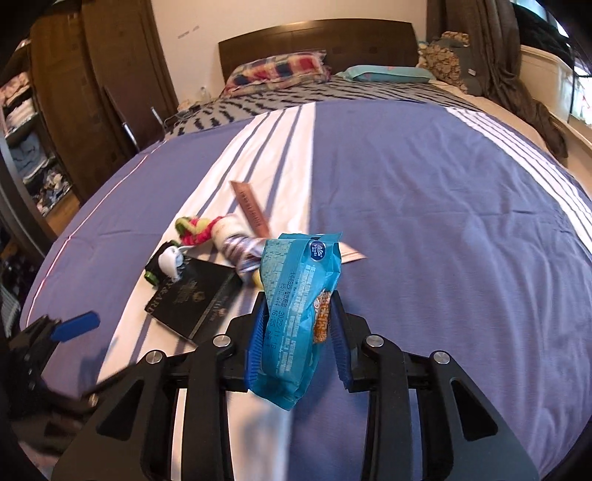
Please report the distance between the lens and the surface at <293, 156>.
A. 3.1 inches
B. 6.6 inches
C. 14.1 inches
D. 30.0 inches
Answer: C
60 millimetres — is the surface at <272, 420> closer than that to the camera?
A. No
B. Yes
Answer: A
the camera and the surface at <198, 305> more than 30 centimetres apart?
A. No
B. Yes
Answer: A
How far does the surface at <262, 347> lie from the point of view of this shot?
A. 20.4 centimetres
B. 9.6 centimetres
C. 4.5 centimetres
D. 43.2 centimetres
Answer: B
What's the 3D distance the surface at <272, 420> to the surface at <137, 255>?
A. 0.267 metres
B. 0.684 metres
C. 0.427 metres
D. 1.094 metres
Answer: A
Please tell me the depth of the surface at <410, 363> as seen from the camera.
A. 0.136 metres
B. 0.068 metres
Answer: B
